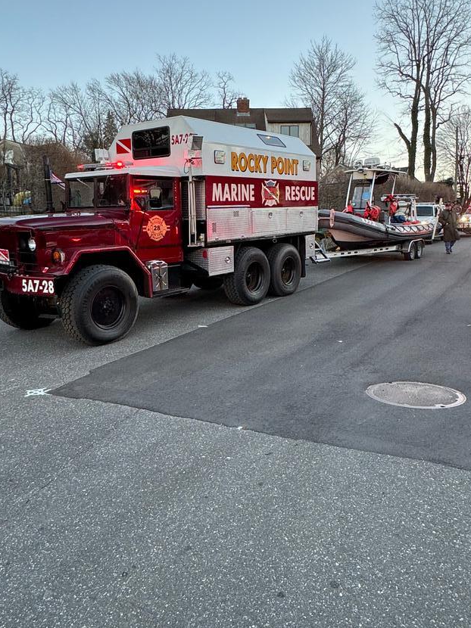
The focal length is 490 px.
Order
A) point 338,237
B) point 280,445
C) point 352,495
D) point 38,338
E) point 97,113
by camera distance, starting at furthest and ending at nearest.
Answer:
point 97,113, point 338,237, point 38,338, point 280,445, point 352,495

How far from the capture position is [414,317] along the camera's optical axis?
8.11m

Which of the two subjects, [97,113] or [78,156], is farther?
[97,113]

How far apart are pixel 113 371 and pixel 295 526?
3.20m

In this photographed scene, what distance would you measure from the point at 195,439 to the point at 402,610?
1.99 metres

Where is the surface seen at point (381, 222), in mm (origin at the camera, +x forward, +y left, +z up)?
(16202, -4789, 3012)

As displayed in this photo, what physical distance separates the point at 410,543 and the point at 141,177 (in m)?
6.06

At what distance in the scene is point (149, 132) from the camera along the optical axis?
8.55 metres

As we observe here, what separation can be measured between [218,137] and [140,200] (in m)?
1.94

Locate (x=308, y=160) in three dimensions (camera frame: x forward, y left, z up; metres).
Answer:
(10.53, -1.57, 3.32)

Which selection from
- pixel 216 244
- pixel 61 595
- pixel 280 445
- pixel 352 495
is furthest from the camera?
pixel 216 244

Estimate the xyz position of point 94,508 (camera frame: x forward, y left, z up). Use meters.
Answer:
(3.05, 0.87, -1.19)

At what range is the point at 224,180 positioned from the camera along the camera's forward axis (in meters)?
8.28

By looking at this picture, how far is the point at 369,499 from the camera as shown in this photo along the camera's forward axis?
310cm

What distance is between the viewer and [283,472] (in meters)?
3.43

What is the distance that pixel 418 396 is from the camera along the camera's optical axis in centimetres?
475

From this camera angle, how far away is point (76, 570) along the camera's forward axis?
8.33 feet

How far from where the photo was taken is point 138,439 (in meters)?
3.90

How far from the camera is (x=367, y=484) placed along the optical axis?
326 centimetres

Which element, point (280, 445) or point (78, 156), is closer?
point (280, 445)

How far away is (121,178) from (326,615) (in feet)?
20.5

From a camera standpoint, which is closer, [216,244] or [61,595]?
[61,595]

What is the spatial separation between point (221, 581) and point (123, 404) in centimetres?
240
